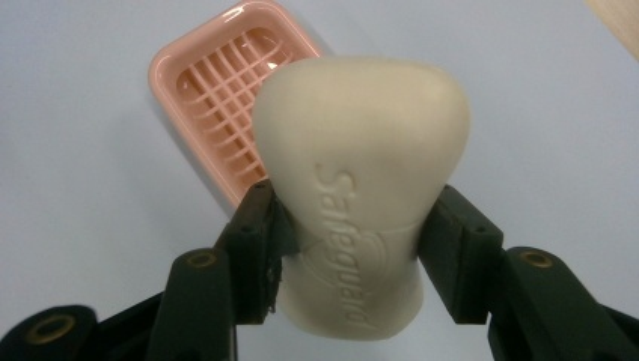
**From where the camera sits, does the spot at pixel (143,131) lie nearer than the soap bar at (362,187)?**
no

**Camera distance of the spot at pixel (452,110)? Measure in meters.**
0.073

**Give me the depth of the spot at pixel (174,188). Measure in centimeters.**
18.9

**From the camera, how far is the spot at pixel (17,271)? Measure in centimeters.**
17.7

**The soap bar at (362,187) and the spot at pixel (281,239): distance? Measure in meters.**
0.028

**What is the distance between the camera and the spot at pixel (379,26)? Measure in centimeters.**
21.3

